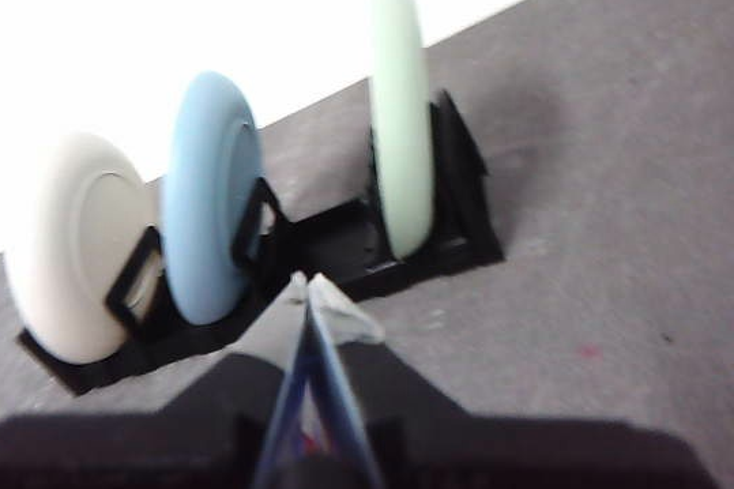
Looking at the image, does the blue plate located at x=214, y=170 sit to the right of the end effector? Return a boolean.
False
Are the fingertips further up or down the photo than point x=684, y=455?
Up
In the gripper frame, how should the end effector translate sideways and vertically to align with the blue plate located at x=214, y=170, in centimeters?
6.4 centimeters to the left and 7.5 centimeters down
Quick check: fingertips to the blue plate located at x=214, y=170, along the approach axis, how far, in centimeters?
Approximately 27.6 centimeters
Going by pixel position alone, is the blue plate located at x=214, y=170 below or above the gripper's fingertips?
Above
